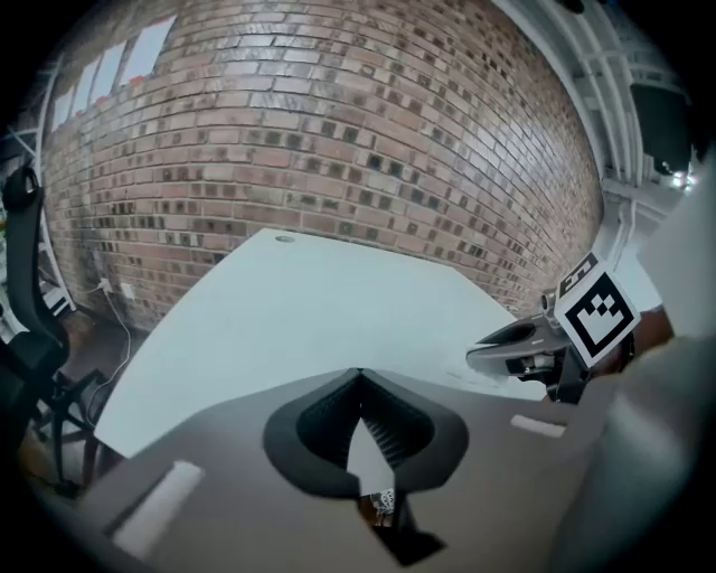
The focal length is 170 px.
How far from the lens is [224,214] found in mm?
454

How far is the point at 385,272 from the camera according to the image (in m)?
0.427

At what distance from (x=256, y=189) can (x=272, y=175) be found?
68 mm

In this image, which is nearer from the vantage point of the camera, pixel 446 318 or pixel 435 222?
pixel 446 318

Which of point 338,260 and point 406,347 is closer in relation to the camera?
point 406,347

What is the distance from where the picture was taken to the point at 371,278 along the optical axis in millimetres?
374

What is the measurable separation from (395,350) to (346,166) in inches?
21.10

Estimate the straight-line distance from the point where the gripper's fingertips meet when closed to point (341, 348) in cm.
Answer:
8.0

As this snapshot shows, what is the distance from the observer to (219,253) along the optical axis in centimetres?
51.4

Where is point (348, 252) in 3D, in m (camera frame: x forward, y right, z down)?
(0.486, -0.024, -0.097)

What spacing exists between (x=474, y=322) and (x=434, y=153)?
22.59 inches

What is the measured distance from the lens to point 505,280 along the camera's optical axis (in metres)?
0.892

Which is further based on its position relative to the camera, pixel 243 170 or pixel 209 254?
pixel 209 254

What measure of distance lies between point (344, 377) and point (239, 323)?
0.485ft

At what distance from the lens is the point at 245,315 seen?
0.600ft

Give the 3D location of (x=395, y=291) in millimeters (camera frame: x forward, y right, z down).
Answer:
(347, 82, 13)

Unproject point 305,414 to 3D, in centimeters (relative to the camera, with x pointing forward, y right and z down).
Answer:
(5.8, -2.1, 5.3)

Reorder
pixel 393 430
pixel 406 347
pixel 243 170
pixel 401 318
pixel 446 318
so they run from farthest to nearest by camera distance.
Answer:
pixel 243 170 > pixel 446 318 > pixel 401 318 > pixel 406 347 > pixel 393 430

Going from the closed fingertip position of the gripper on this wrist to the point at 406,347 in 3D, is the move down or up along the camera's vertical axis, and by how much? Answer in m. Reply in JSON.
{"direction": "down", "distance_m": 0.029}

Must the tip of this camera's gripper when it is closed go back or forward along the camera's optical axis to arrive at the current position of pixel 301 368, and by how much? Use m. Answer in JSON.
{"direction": "forward", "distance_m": 0.038}

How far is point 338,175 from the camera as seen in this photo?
1.561 ft

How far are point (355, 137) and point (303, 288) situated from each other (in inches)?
19.51

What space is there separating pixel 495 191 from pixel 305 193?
810 mm

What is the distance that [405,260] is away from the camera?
58.8cm

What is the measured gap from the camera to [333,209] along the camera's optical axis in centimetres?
53.1

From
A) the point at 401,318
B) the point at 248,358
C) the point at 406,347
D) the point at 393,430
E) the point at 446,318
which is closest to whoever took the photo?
the point at 393,430

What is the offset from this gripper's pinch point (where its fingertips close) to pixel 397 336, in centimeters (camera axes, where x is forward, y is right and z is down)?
(11.6, 4.9, 1.8)
